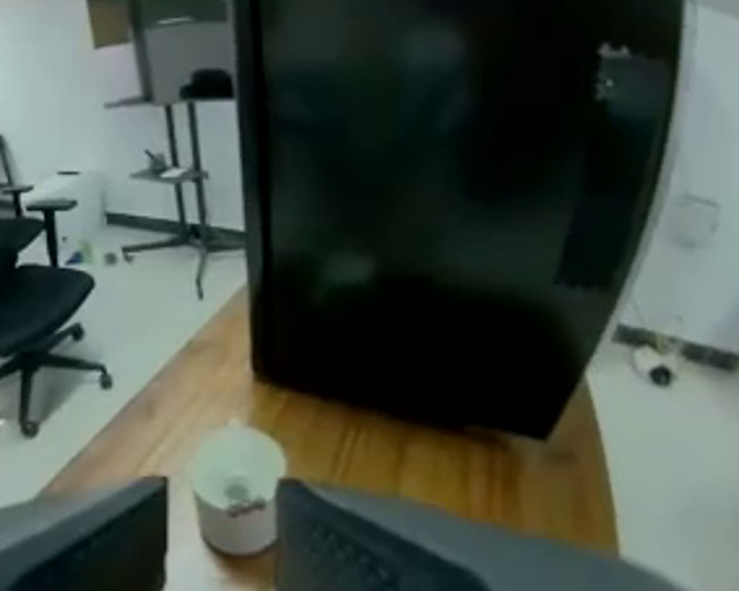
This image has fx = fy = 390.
how about the spot at pixel x=362, y=74, is it farther than 20 inches from the camera
(yes/no)
no
How far into the scene is the spot at pixel x=149, y=436, counting from the camera? Tell me briefly.
Looks like 15.5 inches.
How far into the scene is the spot at pixel x=173, y=191, counting from the camera? Answer in a sentence.
The camera is 97.2 inches from the spot at pixel x=173, y=191.
